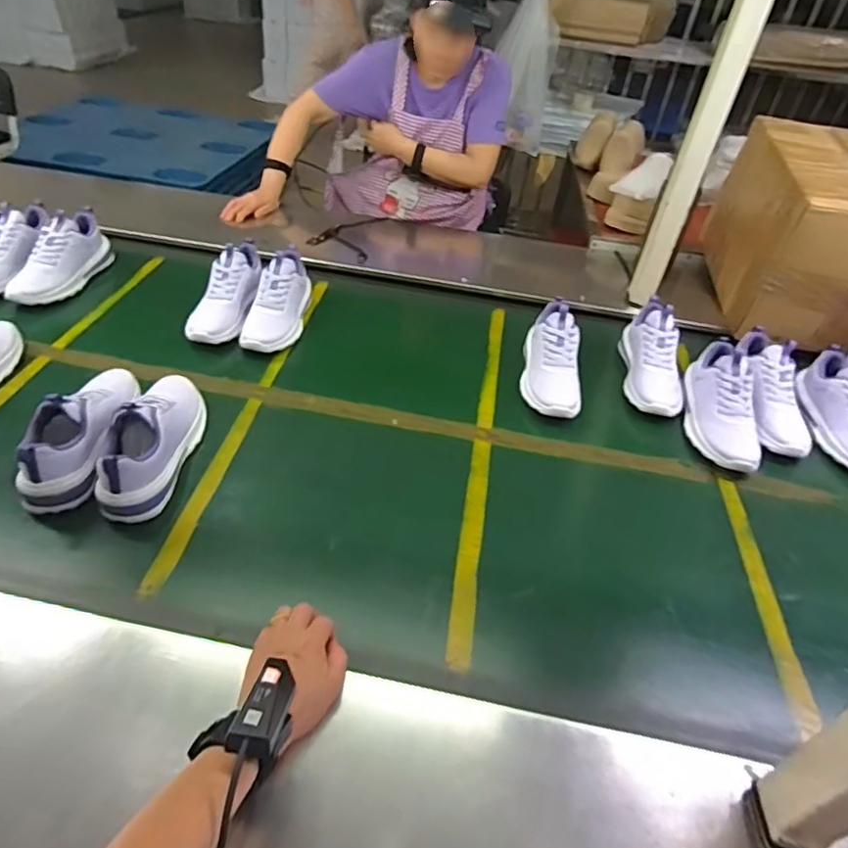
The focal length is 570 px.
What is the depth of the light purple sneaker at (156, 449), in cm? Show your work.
Edge pixels: (185, 377), (108, 520)
Actual size across the view: about 21.2 cm
Apparent size = sqrt((185 - 108)^2 + (520 - 377)^2) = 162 px
Distance = focal length * actual size / apparent size = 570 * 21.2 / 162 = 74.6 cm
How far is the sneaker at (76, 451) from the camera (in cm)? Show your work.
Edge pixels: (106, 370), (37, 515)
Actual size across the view: about 21.0 cm
Apparent size = sqrt((106 - 37)^2 + (515 - 370)^2) = 161 px
Distance = focal length * actual size / apparent size = 570 * 21.0 / 161 = 74.3 cm
